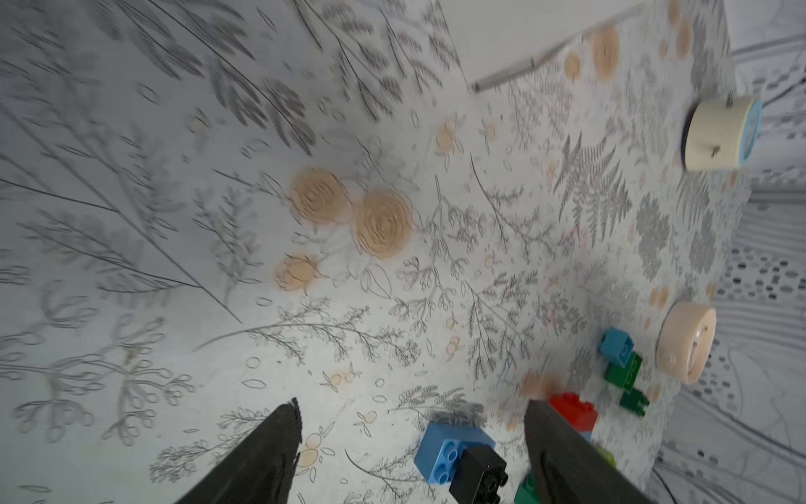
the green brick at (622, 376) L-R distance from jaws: 26.7cm to the right
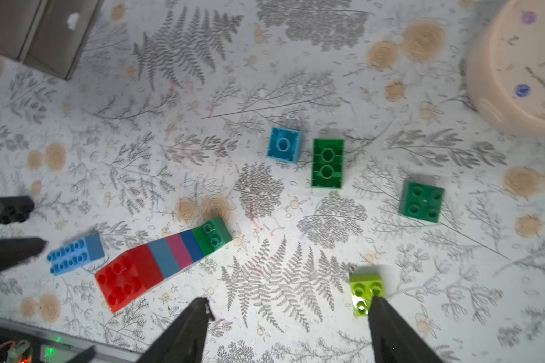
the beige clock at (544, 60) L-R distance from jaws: 21.5cm to the right
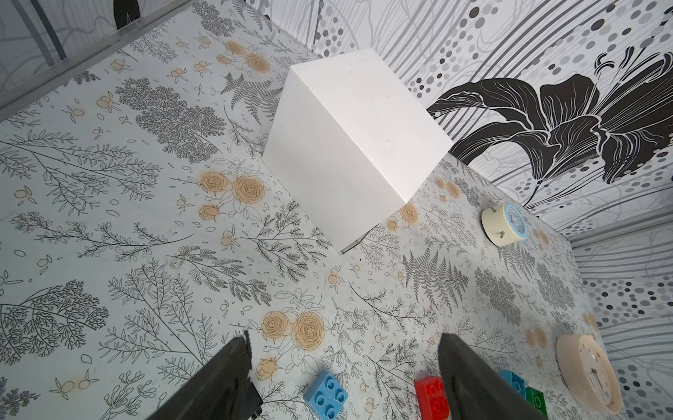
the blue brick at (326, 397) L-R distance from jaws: 1.5cm to the left
